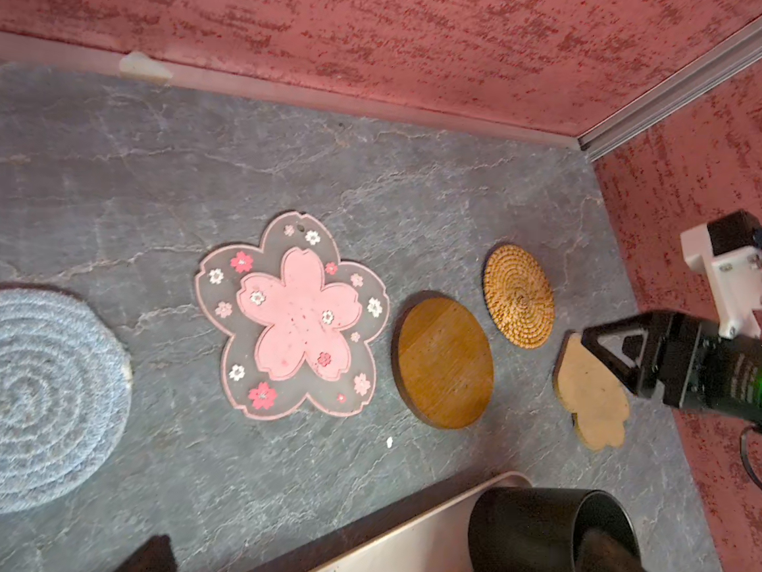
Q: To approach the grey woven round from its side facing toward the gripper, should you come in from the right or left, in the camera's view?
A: right
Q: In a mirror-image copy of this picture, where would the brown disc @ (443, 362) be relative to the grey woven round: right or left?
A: left
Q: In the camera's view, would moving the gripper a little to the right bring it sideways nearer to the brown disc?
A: yes
